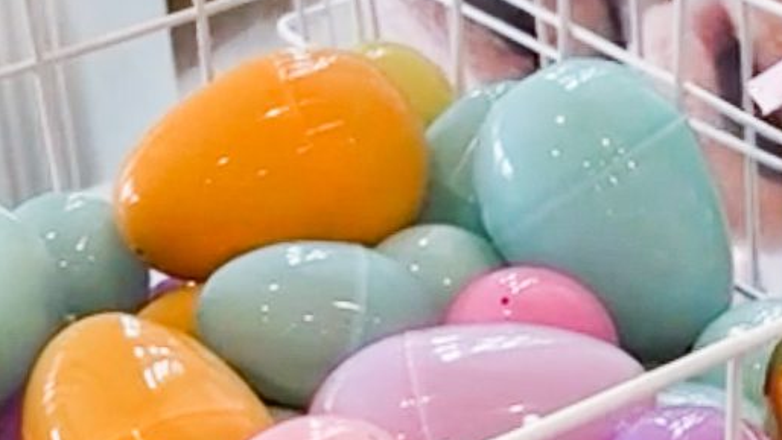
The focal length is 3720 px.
Question: What's the depth to the pink plastic egg near (489, 405)? In cm, please. A rough figure will do. Spell it out.
Answer: Eighty centimetres.

Question: Distance of the spot at (689, 434) from the lens? In cm, please. A rough figure will do. Spell it out.
Answer: Seventy-nine centimetres.

Question: what's the real distance the spot at (300, 107) to the pink plastic egg near (489, 405)
In cm, please. A rough figure will do. Spell it out.
Answer: Eleven centimetres.

Question: Report the depth value at the spot at (300, 107). In cm, please. A rough figure will do. Spell it out.
Answer: Eighty-seven centimetres.

Question: So how far away from us is the spot at (90, 353) in this picture? In cm, please. A rough figure will do. Spell it out.
Answer: Eighty-one centimetres.

Question: What's the distance from my viewpoint to the spot at (347, 95)? In cm, please. A rough figure will do. Spell it out.
Answer: Eighty-eight centimetres.

